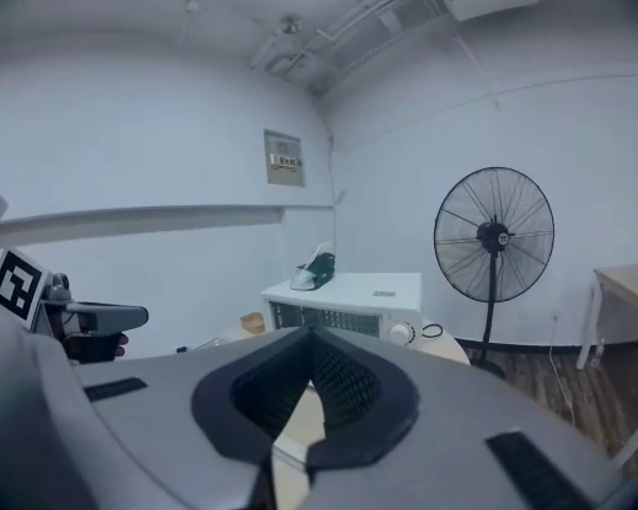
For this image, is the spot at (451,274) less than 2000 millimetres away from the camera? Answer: Yes.
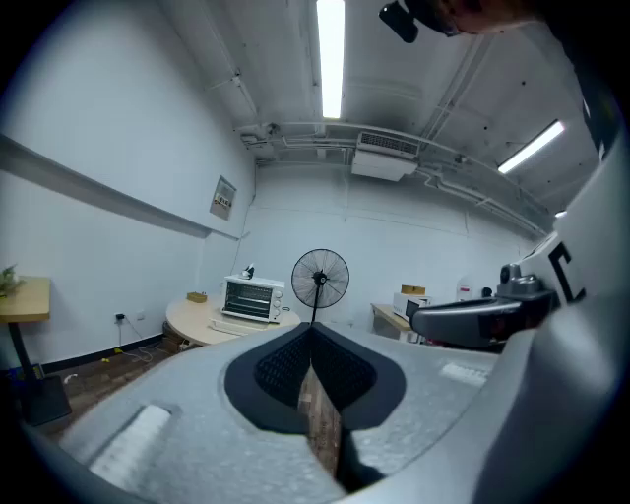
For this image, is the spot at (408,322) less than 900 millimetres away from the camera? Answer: No.
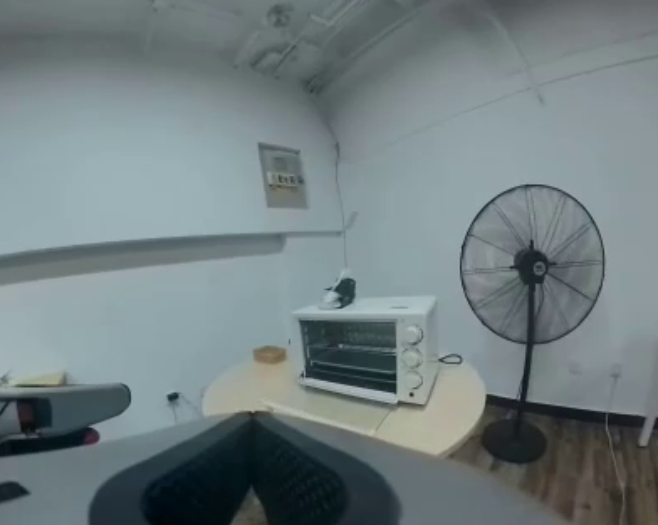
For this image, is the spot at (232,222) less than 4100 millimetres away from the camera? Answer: Yes.
